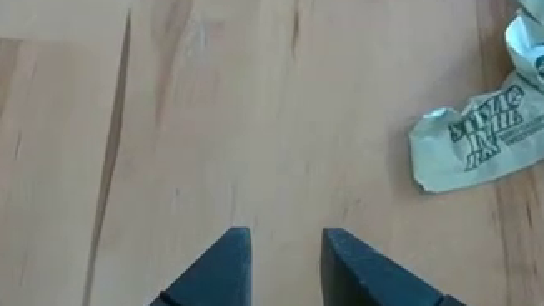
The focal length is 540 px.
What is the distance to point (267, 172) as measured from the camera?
0.541 feet

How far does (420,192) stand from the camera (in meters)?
0.168

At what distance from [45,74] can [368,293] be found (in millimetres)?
131

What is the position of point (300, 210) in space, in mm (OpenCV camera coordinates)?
(8, 17, 162)

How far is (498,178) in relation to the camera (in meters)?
0.172

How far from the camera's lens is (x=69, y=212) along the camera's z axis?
6.09 inches

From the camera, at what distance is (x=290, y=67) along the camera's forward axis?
178 mm

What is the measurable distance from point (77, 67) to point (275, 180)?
0.072 meters

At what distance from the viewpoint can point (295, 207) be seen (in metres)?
0.162

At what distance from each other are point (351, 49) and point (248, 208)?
65mm

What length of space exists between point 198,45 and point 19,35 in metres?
0.058

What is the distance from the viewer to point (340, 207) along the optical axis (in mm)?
164

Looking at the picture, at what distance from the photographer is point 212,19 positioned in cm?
18.1

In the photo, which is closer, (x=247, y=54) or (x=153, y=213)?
(x=153, y=213)

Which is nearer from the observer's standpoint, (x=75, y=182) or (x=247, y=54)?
(x=75, y=182)

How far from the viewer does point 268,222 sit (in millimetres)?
160

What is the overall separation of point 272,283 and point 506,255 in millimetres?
71

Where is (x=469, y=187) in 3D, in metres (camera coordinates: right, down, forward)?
(0.061, 0.011, 0.170)

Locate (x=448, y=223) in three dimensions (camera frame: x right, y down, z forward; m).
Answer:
(0.053, 0.021, 0.165)

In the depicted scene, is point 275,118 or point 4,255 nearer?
point 4,255

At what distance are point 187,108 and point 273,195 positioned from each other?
3.8cm
